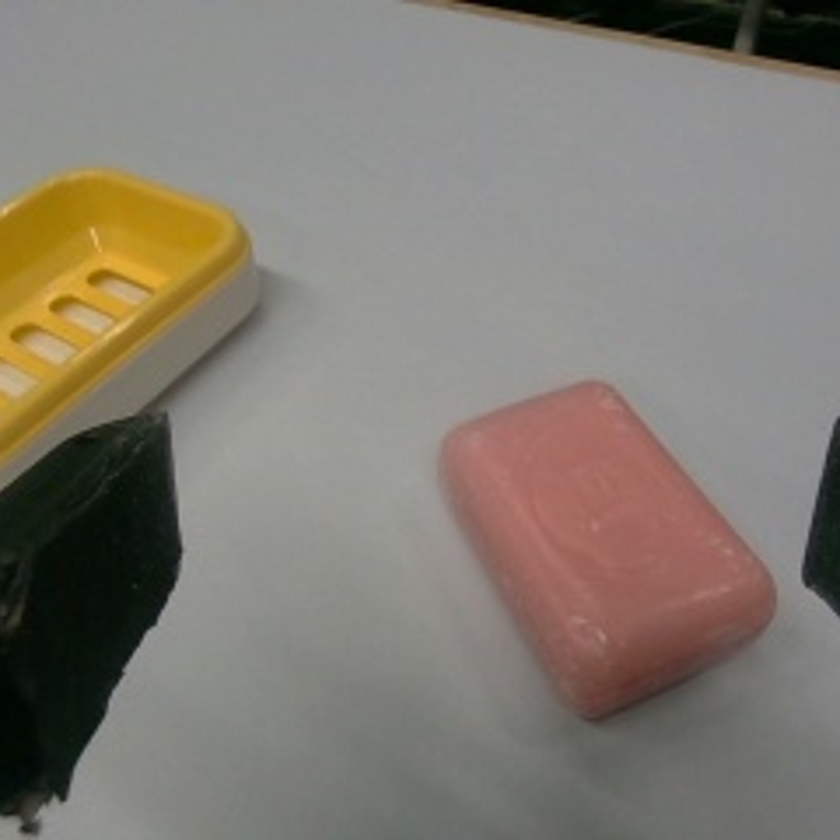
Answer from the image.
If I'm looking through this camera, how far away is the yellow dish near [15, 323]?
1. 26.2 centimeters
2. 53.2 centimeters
1.
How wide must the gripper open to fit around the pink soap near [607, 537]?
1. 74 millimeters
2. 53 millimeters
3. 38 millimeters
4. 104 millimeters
2.
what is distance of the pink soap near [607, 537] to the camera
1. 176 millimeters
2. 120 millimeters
1.
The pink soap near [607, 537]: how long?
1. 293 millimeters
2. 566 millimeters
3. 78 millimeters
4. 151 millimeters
3.
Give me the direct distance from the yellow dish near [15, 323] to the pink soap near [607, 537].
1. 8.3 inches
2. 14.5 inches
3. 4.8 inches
1.
